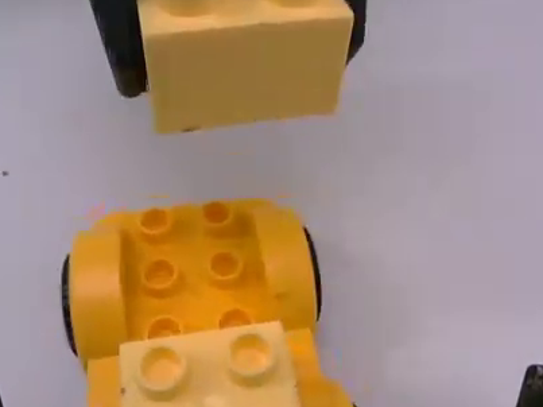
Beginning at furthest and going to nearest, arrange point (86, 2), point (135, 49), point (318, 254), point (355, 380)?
point (86, 2)
point (318, 254)
point (355, 380)
point (135, 49)

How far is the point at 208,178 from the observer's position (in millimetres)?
178

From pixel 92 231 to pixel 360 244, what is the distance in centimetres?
8.1

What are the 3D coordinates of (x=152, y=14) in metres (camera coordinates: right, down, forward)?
(-0.017, -0.027, 0.075)

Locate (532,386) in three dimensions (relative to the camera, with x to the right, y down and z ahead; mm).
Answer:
(45, 31, 91)

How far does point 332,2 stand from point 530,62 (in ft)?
0.62

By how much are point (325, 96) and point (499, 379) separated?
9.7cm

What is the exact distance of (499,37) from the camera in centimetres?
24.5

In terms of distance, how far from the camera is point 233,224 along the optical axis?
13.4 cm

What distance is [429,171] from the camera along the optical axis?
0.19m

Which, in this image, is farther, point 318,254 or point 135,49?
point 318,254

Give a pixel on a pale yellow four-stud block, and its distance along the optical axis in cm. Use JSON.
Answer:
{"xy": [249, 70], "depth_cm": 7.9}

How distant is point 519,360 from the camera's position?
0.470 ft

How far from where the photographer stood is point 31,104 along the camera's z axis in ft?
0.65

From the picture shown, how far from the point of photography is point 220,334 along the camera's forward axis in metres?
0.10

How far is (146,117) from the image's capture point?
0.20m

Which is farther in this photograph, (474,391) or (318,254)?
(318,254)

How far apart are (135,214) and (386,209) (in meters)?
0.08
